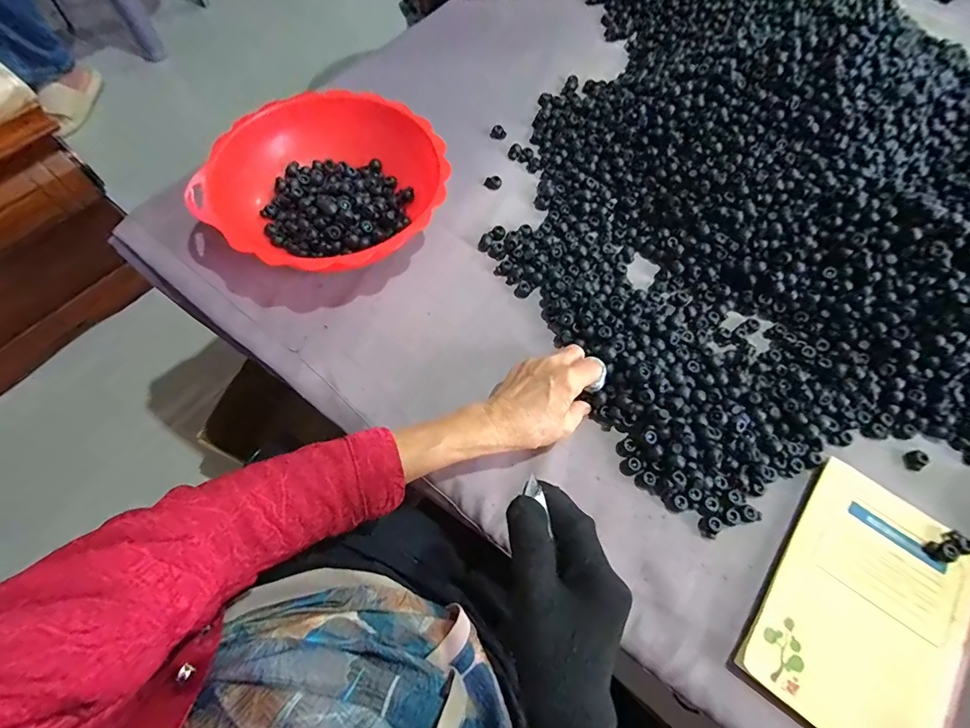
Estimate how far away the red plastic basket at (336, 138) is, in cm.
49.0
